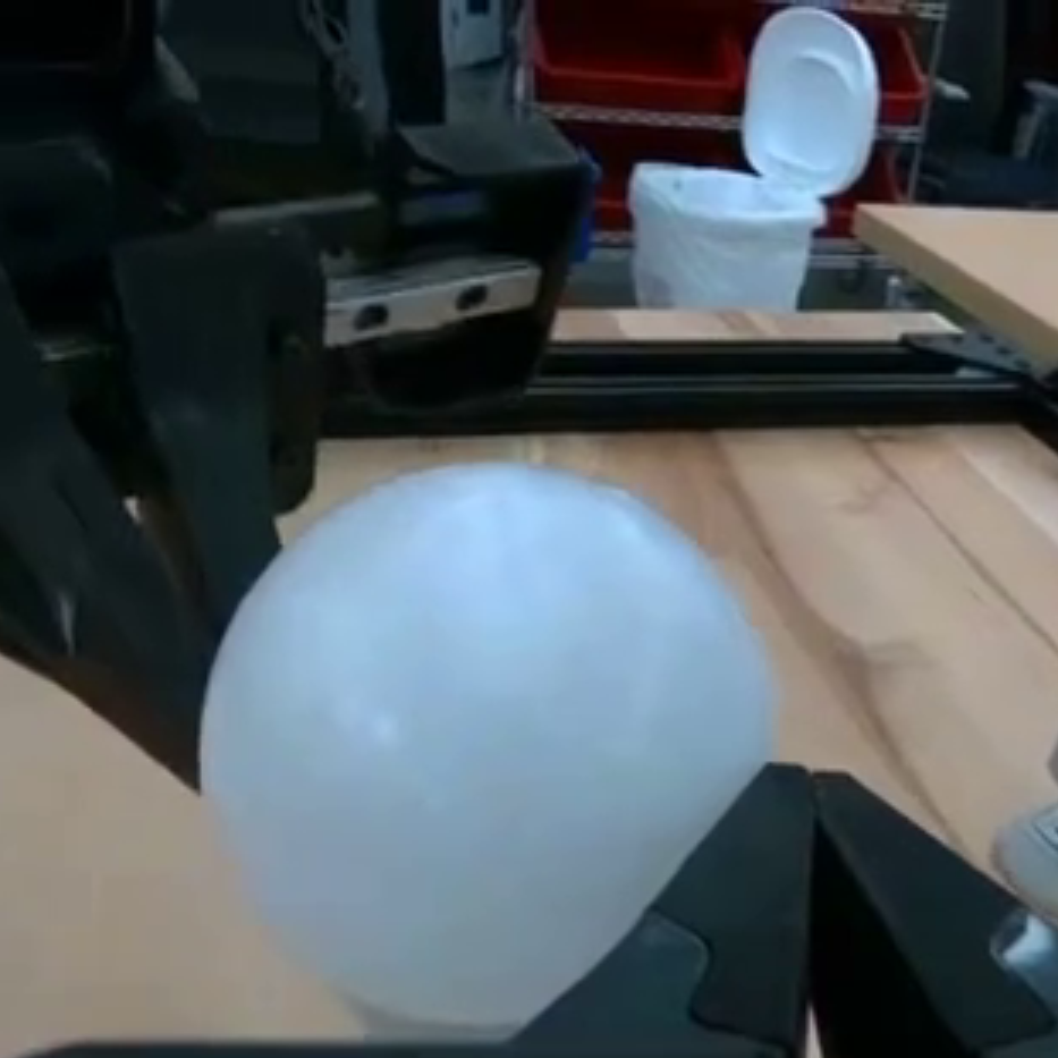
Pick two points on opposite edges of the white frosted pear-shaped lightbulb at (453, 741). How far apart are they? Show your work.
Physical size ~ 5.9 cm
Endpoints: (287, 947), (645, 506)
Size in pixels = sqrt((645 - 287)**2 + (947 - 506)**2) = 568 px
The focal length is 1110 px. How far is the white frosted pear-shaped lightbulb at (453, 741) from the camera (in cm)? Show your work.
Depth = focal length * physical size / size in pixels = 1110 * 5.9 / 568 = 11.5 cm
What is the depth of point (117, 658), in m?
0.14
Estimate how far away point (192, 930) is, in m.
0.25
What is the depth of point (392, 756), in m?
0.11
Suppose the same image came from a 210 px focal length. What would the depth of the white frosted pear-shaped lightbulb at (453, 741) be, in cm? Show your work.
Depth = focal length * physical size / size in pixels = 210 * 5.9 / 568 = 2.2 cm
